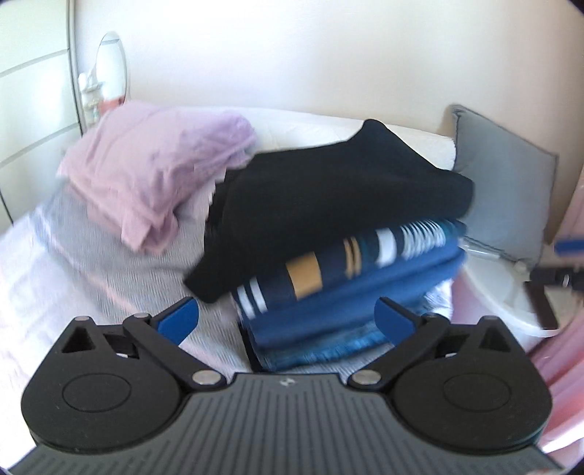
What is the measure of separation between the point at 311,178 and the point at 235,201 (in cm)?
9.3

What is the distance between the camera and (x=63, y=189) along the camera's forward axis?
79.8 centimetres

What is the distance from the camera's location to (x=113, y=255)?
599mm

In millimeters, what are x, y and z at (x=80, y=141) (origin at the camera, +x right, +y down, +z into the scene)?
(-790, -379, 764)

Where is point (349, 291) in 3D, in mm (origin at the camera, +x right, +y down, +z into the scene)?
(75, 61, 321)

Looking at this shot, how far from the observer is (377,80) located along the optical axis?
0.709 m

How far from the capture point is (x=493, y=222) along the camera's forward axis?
59.9cm

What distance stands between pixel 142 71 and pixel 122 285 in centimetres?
111.4

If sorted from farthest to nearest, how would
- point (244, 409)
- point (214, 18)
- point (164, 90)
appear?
1. point (164, 90)
2. point (214, 18)
3. point (244, 409)

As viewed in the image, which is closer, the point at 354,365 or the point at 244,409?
the point at 244,409

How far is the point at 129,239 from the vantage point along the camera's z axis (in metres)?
0.591

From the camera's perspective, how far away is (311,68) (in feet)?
2.524

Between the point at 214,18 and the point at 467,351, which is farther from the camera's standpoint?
the point at 214,18

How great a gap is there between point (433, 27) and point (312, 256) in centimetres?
80.4

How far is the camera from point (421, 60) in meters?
0.615

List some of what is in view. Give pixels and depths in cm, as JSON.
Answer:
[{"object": "pale pink-white cover", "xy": [54, 277], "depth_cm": 53.8}, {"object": "black garment", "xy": [328, 190], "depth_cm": 28.1}, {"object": "grey pillow", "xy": [507, 182], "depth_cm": 56.5}, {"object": "crumpled pink garment", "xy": [157, 164], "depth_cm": 58.8}]

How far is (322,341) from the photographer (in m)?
0.396

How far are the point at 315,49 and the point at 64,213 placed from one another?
3.377 ft
